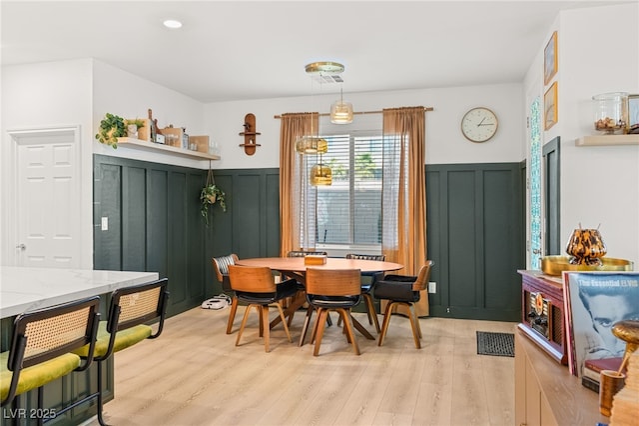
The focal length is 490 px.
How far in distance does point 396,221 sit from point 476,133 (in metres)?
1.40

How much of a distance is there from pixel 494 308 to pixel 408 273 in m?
1.08

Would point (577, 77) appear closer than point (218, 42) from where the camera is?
Yes

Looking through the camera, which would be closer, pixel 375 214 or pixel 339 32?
pixel 339 32

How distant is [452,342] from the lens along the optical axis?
4754 millimetres

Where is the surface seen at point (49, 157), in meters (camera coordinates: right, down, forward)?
(-2.76, -0.57, 4.96)

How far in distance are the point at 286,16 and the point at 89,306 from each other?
2560mm

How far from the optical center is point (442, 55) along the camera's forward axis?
461 centimetres

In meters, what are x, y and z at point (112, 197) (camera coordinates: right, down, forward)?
(-2.14, -0.16, 5.01)

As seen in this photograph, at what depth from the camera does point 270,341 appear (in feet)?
15.5

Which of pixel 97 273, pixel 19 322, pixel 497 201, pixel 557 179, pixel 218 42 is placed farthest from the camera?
pixel 497 201

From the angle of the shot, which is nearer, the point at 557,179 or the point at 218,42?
the point at 557,179

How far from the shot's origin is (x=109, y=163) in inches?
194

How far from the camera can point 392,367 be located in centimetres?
396

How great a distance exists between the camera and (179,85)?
5.78 m

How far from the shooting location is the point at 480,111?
5715 mm

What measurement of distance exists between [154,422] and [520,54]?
4322 mm

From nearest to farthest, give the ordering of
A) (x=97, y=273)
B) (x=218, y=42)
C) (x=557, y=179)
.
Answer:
1. (x=97, y=273)
2. (x=557, y=179)
3. (x=218, y=42)

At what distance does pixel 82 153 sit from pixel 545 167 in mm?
4286

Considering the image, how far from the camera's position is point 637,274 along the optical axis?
1375 millimetres

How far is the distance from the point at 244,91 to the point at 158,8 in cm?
257

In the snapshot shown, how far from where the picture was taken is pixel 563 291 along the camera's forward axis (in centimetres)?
143

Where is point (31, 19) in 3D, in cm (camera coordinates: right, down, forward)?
(-222, -149, 374)
